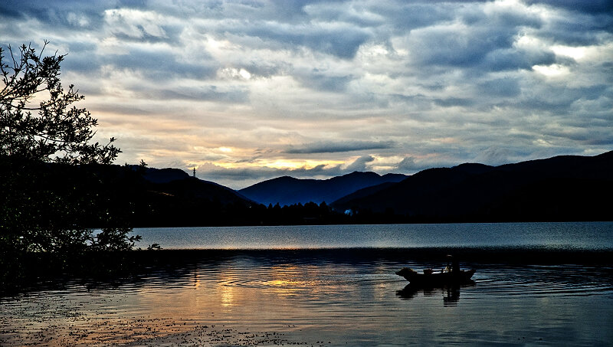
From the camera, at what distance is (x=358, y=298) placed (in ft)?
191

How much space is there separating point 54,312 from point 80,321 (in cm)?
667

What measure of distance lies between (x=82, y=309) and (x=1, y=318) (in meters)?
6.57

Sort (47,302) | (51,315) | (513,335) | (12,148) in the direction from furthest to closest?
1. (47,302)
2. (51,315)
3. (513,335)
4. (12,148)

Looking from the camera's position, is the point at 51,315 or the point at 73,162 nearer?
the point at 73,162

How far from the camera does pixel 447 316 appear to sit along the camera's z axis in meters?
46.1

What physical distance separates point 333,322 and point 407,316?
20.9 feet

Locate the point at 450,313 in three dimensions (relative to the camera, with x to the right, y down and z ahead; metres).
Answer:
(11.38, 11.04, 47.75)

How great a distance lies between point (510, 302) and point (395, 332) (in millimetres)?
18431

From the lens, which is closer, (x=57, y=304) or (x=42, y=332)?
(x=42, y=332)

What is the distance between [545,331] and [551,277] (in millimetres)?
39544

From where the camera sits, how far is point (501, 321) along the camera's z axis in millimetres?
43156

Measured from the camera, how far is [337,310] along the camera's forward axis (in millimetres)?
50094

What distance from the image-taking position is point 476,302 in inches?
2135

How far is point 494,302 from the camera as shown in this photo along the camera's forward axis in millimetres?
53625

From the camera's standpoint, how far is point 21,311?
5134cm

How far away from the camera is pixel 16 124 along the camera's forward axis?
97.7 feet

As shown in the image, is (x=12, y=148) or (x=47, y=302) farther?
(x=47, y=302)

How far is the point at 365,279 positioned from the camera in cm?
7838

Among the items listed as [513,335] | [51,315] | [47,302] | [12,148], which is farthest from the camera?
[47,302]

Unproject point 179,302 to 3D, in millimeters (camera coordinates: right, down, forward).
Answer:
(-11961, 12142, 57188)

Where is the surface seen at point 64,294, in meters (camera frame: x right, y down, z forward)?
(-25.43, 12.74, 63.78)

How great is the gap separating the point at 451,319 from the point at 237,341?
16.9m
